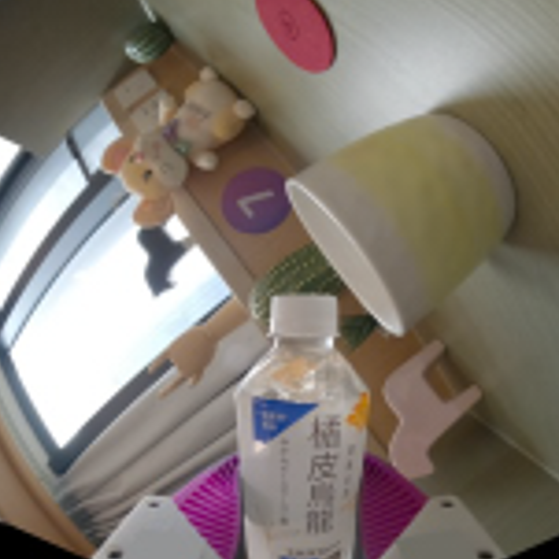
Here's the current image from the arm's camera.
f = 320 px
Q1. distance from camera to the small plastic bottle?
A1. 9.3 cm

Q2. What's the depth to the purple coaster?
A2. 53.4 cm

